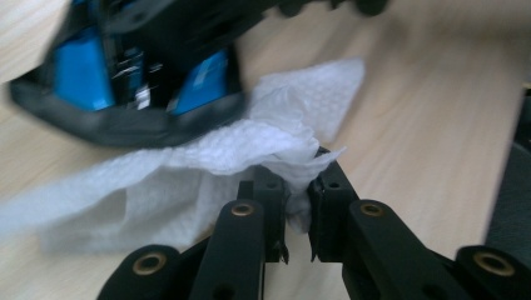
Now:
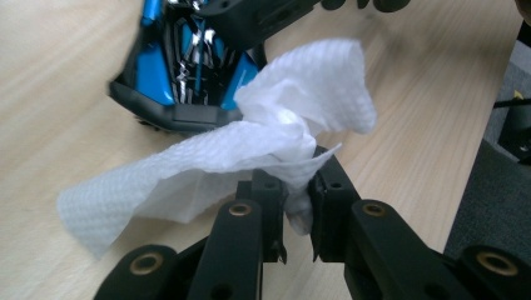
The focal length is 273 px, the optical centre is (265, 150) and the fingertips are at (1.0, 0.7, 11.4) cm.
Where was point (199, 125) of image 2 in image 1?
[142, 134]
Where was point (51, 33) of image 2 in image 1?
out of view
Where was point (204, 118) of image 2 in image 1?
[147, 125]
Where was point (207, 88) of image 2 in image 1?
[155, 86]
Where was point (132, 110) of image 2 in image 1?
[42, 119]
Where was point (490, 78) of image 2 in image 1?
[515, 65]
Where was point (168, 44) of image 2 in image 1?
[108, 33]
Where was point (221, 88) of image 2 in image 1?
[174, 86]
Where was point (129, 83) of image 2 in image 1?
[47, 80]
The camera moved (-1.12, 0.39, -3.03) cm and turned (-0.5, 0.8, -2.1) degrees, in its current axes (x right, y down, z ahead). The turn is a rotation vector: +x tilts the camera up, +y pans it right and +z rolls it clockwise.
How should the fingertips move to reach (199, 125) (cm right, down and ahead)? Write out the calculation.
In image 1: (142, 134)
Lens distortion: small
With the camera's turn undone = (142, 134) rotated by (0.5, -0.8, 2.1) degrees = (138, 127)
Parallax in x = 138 - 199 = -61 px
Pixels from centre = 138 - 265 = -127 px
Depth = (focal length * move right - pixels from centre * move ahead) / parallax = (273 * (-1.12) - (-127) * (-3.03)) / (-61) = (-305.76 - 384.81) / (-61) = -690.57 / (-61) = 11.3 cm
Right of the camera = (x - centre x) * depth / focal length = (199 - 265) * 11.3 / 273 = -2.7 cm
Down from the camera = (y - centre y) * depth / focal length = (125 - 150) * 11.3 / 273 = -1.0 cm
Offset = (right, down, depth) - fingertips = (-2.7, -1.0, 11.3) - (1.0, 0.7, 11.4) = (-3.7, -1.7, -0.1) cm
Would the fingertips close on that exact spot? maybe
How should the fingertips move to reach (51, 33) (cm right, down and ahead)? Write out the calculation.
In image 1: out of view, so can't triangulate
Estimated depth ≈ 14.4 cm
Right of the camera ≈ -11.4 cm
Down from the camera ≈ -6.3 cm
Offset = (right, down, depth) - fingertips = (-11.4, -6.3, 14.4) - (1.0, 0.7, 11.4) = (-12.4, -7.0, 3.0) cm
Would the fingertips close on that exact spot? no
